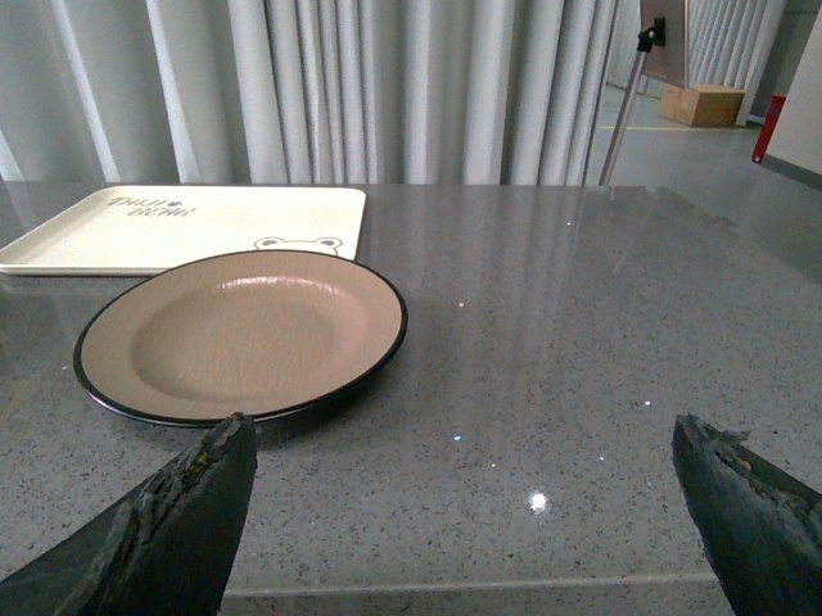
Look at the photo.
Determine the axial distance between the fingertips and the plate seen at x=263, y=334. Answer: 26.8 centimetres.
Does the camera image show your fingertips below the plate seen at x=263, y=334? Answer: Yes.
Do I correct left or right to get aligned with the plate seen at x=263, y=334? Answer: Left.
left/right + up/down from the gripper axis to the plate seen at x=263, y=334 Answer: Left: 12.6 centimetres; down: 14.8 centimetres.
